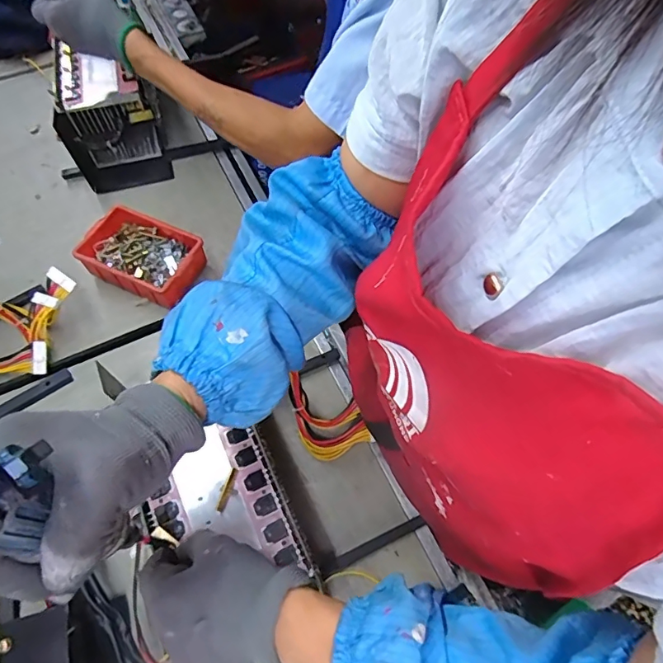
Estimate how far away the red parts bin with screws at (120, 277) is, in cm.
65.8
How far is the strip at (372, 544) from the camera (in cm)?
51.3
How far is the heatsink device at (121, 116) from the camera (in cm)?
73.2
